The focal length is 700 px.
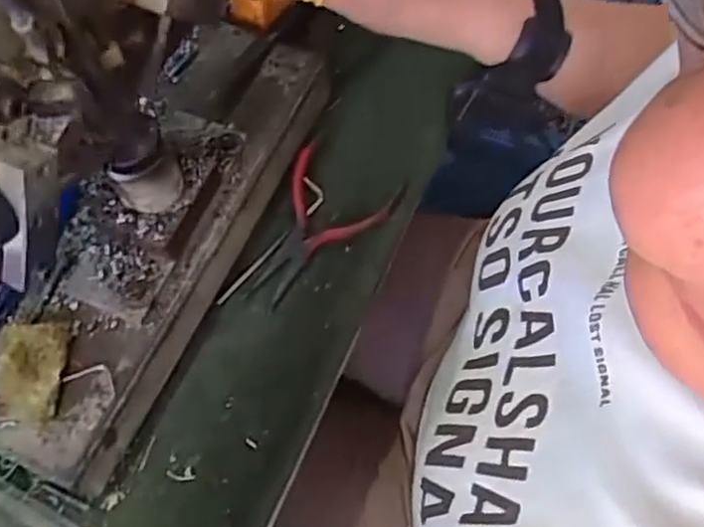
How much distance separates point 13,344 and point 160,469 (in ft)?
0.350

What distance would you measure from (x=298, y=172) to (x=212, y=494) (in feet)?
0.669

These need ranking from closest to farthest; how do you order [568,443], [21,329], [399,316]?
[568,443] → [21,329] → [399,316]

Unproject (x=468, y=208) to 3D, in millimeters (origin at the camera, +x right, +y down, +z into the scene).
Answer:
(114, -54, 680)

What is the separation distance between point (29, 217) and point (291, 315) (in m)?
0.189

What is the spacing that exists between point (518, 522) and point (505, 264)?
0.449 feet

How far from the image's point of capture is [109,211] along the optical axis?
14.85 inches

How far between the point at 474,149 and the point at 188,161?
13.42 inches

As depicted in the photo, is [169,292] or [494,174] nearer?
[169,292]

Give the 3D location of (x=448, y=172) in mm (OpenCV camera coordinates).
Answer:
(92, -86, 663)

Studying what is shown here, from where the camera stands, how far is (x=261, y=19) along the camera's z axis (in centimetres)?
47.4

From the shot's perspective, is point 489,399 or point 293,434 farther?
point 293,434

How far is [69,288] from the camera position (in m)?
0.385

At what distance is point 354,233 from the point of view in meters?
0.452

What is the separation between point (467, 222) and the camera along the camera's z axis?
0.661m

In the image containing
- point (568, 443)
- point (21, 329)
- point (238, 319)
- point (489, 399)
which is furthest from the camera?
point (238, 319)

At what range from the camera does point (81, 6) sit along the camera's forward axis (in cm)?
24.5

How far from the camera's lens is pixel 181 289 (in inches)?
15.39

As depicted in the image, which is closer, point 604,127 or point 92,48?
point 92,48

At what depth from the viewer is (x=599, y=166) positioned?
34.2cm

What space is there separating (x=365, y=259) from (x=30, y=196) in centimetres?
22.7

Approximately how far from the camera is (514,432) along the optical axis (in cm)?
31.1

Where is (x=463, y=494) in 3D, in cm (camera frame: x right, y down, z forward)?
(5.0, 10.3, 31.3)
